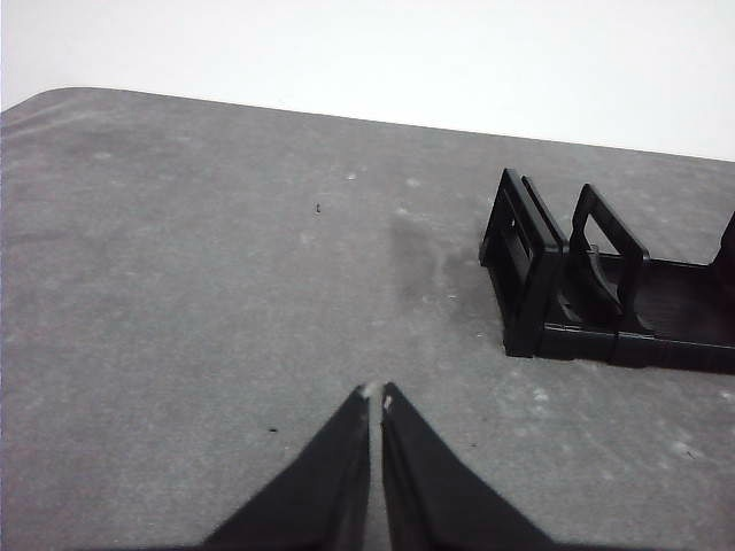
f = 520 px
**Question:** Would the surface at (380, 189) be more than 200 millimetres from the camera in this shot? (Y/N)
**Answer:** Y

**Question:** Would the surface at (527, 308) be more than 200 millimetres from the camera in this shot? (Y/N)
**Answer:** Y

**Question:** Would the surface at (713, 351) be more than 200 millimetres from the camera in this shot? (Y/N)
**Answer:** Y

**Question:** Would the surface at (66, 86) be more than 2000 millimetres from the camera in this shot? (Y/N)
**Answer:** N

**Question:** Would the dish rack located at (609, 293) be more than 700 millimetres from the camera in this shot? (Y/N)
**Answer:** N

